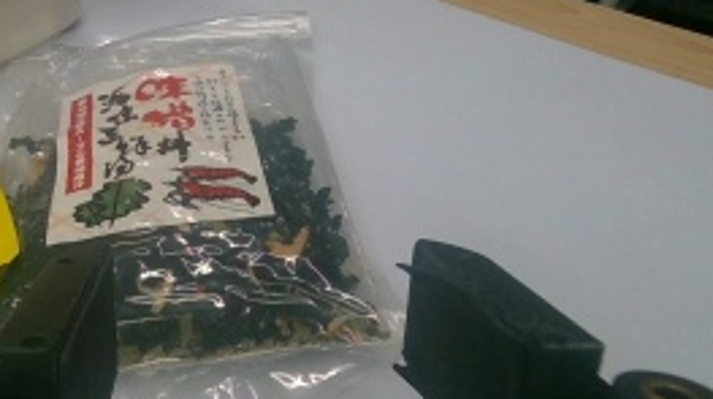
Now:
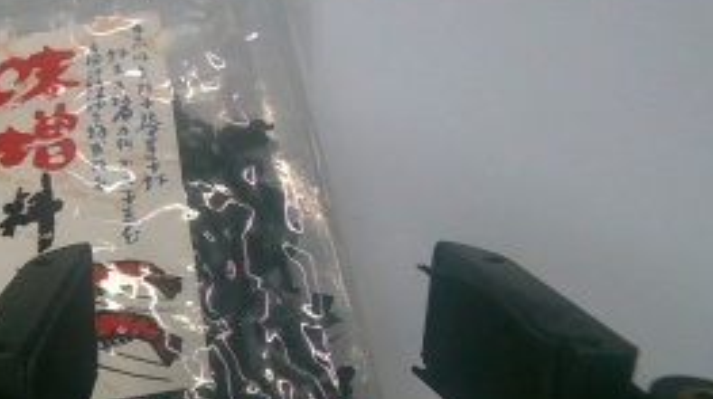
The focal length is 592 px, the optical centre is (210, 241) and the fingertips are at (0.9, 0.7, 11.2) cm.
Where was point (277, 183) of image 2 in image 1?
[302, 146]
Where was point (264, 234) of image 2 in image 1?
[297, 167]
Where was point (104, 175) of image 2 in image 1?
[211, 133]
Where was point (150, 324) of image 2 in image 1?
[243, 192]
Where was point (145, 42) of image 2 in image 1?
[227, 77]
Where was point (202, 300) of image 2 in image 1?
[268, 186]
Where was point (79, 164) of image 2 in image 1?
[197, 127]
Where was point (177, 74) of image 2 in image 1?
[245, 94]
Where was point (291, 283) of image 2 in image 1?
[312, 186]
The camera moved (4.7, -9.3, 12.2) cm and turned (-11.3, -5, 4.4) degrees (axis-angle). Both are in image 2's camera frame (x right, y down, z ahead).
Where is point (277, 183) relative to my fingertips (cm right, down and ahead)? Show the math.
In image 1: (302, 146)
Lens distortion: small
With the camera's turn undone = (302, 146) rotated by (11.3, 5, -4.4) degrees = (350, 8)
Disparity in y = 8 - 183 = -175 px
Pixels from centre = 8 - 241 = -233 px
Depth = (focal length · move down - pixels from centre · move ahead) / disparity = (592 · (-9.3) - (-233) · 12.2) / (-175) = (-5505.6 - (-2842.6)) / (-175) = -2663 / (-175) = 15.2 cm
Right of the camera = (x - centre x) · depth / focal length = (277 - 210) · 15.2 / 592 = 1.7 cm
Down from the camera = (y - centre y) · depth / focal length = (183 - 241) · 15.2 / 592 = -1.5 cm
Offset = (right, down, depth) - fingertips = (1.7, -1.5, 15.2) - (0.9, 0.7, 11.2) = (0.8, -2.2, 4.0) cm
Between the fingers? no
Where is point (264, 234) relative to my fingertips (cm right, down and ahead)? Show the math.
In image 1: (297, 167)
Lens distortion: small
With the camera's turn undone = (297, 167) rotated by (11.3, 5, -4.4) degrees = (345, 32)
Disparity in y = 32 - 234 = -202 px
Pixels from centre = 32 - 241 = -209 px
Depth = (focal length · move down - pixels from centre · move ahead) / disparity = (592 · (-9.3) - (-209) · 12.2) / (-202) = (-5505.6 - (-2549.8)) / (-202) = -2955.8 / (-202) = 14.6 cm
Right of the camera = (x - centre x) · depth / focal length = (264 - 210) · 14.6 / 592 = 1.3 cm
Down from the camera = (y - centre y) · depth / focal length = (234 - 241) · 14.6 / 592 = -0.2 cm
Offset = (right, down, depth) - fingertips = (1.3, -0.2, 14.6) - (0.9, 0.7, 11.2) = (0.4, -0.9, 3.4) cm
Between the fingers? no
